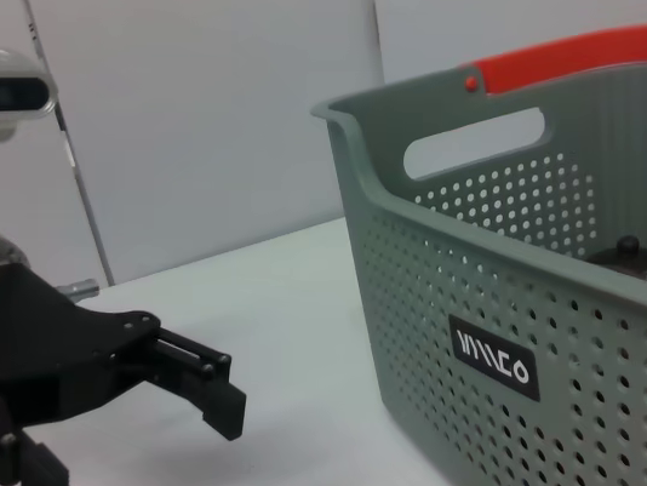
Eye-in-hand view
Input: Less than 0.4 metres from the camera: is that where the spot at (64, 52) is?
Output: No
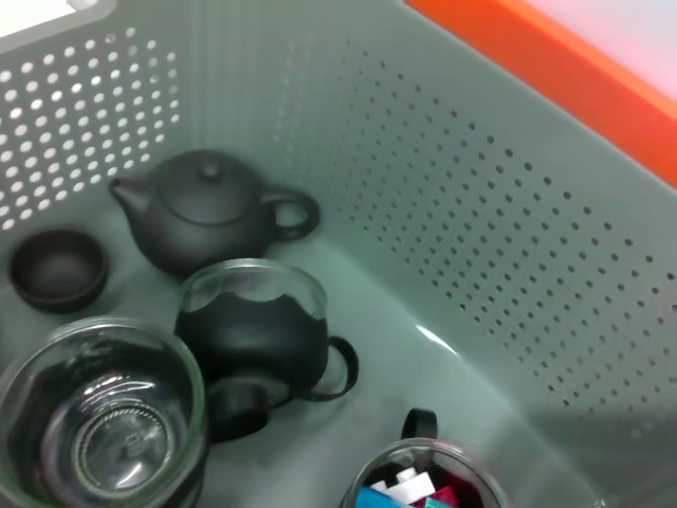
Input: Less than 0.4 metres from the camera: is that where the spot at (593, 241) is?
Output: Yes
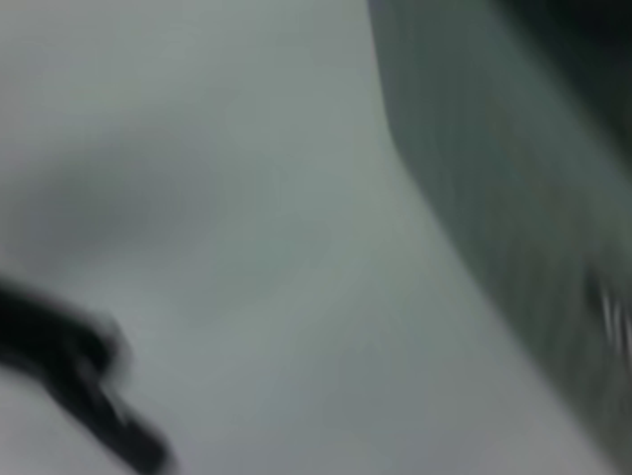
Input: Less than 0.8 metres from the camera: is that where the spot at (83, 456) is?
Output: Yes
